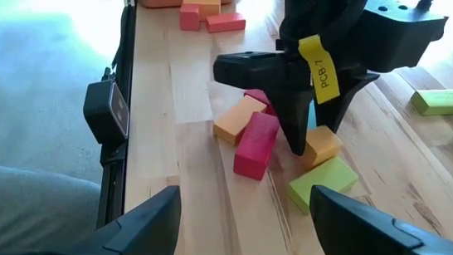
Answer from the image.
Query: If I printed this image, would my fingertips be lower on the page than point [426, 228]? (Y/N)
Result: N
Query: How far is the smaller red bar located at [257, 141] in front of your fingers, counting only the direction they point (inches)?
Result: approximately 6 inches
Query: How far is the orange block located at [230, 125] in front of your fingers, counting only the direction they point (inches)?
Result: approximately 7 inches
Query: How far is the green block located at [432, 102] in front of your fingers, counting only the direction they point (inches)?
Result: approximately 8 inches
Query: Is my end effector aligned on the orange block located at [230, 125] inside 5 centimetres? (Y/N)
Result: Y
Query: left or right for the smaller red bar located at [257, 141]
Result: right
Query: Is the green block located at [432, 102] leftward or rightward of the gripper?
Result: right
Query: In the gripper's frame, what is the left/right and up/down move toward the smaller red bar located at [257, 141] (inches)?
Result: 1 inch right, then 1 inch down
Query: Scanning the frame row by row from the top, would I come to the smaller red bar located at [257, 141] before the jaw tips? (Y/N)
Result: Y
